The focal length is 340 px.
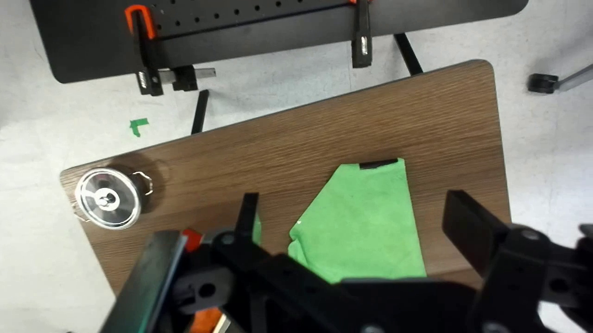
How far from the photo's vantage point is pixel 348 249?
1.630 feet

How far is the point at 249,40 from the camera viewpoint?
463mm

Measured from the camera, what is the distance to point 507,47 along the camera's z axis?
0.991 m

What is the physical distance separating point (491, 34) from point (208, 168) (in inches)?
36.70

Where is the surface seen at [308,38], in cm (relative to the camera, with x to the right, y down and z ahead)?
(1.3, -17.3, 45.2)

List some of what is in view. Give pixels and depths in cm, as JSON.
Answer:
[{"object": "wood table", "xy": [440, 106], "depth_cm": 41.9}]

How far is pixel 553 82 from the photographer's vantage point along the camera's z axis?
95.9 centimetres

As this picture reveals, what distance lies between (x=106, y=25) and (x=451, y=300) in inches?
21.49

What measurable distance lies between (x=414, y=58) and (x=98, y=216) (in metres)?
0.758

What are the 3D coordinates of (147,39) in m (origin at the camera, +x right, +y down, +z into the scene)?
(-0.210, -0.180, 0.473)

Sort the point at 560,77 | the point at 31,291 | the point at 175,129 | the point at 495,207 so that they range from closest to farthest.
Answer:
1. the point at 495,207
2. the point at 560,77
3. the point at 175,129
4. the point at 31,291

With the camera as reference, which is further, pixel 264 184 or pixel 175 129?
pixel 175 129

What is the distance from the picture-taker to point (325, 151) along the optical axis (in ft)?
1.505

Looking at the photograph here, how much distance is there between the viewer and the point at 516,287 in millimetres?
87

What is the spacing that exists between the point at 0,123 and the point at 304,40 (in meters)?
1.539

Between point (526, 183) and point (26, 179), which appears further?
point (26, 179)

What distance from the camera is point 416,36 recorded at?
1.012 m

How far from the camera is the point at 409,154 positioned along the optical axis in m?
0.443
